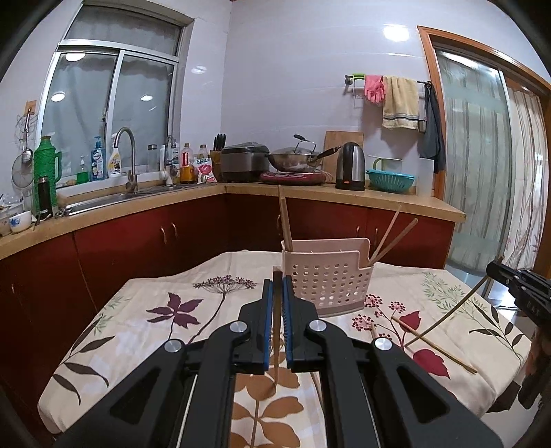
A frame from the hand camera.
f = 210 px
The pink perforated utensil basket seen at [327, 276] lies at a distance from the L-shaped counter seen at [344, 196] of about 516 mm.
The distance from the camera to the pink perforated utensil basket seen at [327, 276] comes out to 377 mm.
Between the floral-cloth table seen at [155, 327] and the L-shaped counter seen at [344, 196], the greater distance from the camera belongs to the L-shaped counter.
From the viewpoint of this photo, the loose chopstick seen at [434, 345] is 277 mm away.
